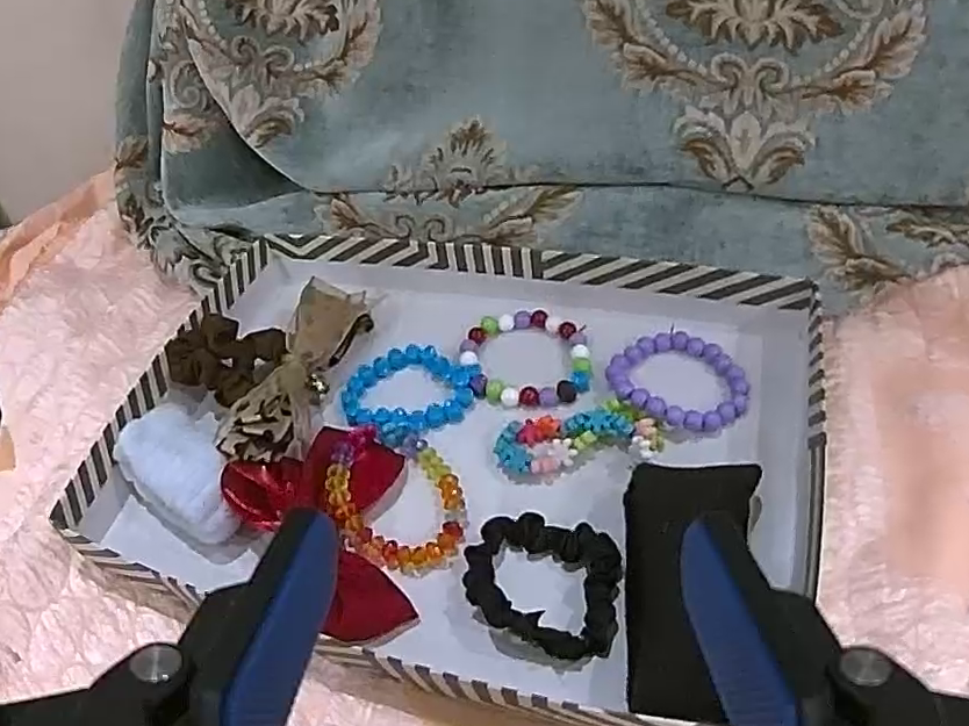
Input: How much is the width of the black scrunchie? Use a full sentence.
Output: From the image, the width of the black scrunchie is estimated at 6.0 cm.
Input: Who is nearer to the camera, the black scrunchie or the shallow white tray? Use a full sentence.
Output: Of the black scrunchie and the shallow white tray, the camera is closer to the black scrunchie.
